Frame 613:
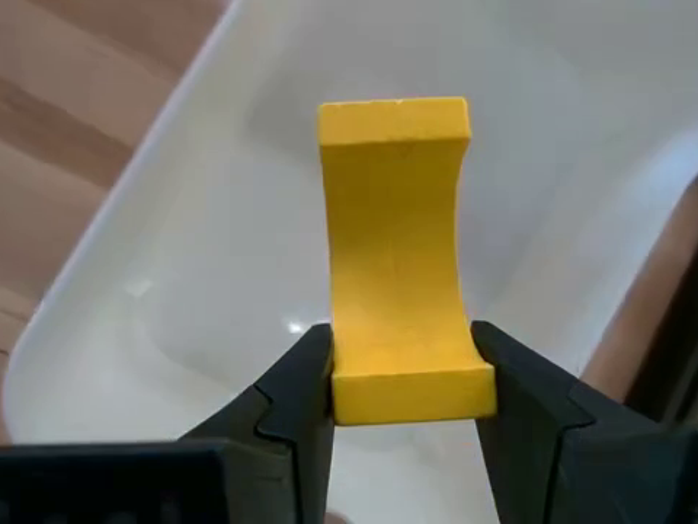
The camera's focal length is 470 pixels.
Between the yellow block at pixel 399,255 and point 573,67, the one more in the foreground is the yellow block at pixel 399,255.
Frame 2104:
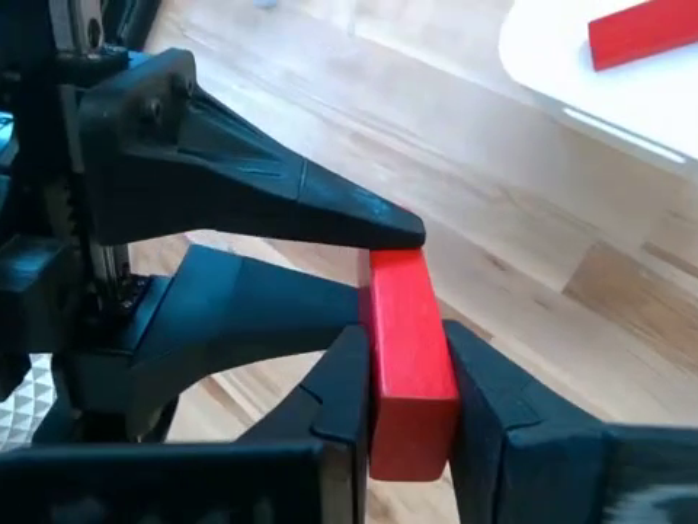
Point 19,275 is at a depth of 0.10 m.
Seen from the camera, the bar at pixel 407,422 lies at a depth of 0.08 m.
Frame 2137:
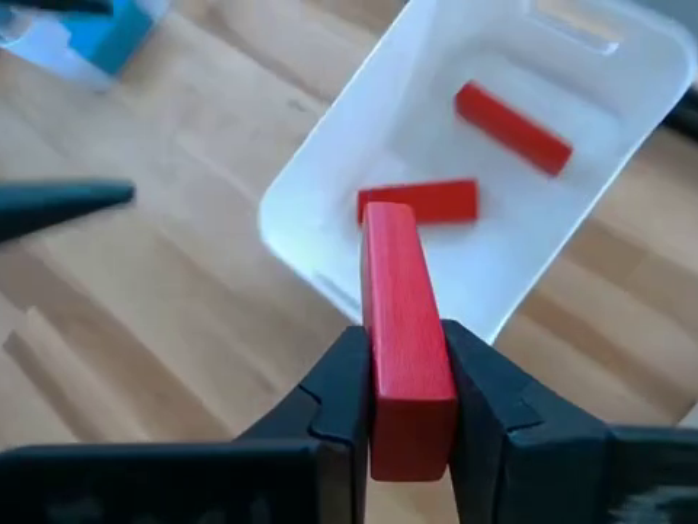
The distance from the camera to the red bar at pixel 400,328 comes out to 0.09 m.
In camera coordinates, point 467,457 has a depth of 0.07 m.
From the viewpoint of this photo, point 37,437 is 0.36 m away.
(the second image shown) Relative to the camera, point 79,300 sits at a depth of 0.13 m.
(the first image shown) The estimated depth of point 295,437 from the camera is 0.06 m.
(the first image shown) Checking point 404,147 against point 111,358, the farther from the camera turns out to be point 111,358.
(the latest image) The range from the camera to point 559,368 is 0.28 m.
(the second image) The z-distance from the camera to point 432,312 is 0.10 m.
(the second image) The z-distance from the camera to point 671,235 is 0.25 m.
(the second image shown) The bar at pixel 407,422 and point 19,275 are 0.09 m apart.
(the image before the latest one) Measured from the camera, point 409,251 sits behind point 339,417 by 0.06 m.
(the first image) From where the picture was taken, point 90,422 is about 0.17 m away.
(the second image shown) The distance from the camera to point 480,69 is 0.30 m.
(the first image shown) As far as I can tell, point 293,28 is 0.17 m from the camera.
